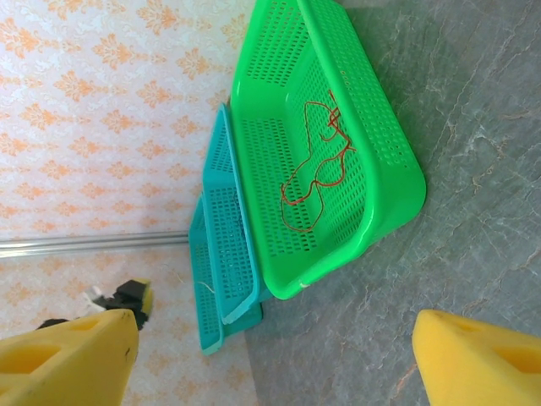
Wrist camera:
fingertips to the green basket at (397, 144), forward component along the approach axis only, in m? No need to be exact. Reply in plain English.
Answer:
The fingertips would draw even with the green basket at (397, 144) after a forward move of 0.23 m.
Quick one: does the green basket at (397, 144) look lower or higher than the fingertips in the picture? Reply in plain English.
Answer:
In the picture, the green basket at (397, 144) appears higher than the fingertips.
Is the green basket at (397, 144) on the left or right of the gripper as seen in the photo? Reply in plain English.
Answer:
The green basket at (397, 144) is positioned to the gripper's right.
